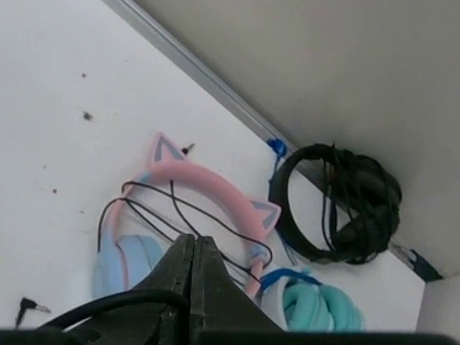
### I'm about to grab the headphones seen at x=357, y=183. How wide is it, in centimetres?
About 17.7 centimetres.

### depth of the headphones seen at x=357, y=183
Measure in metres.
About 0.640 metres.

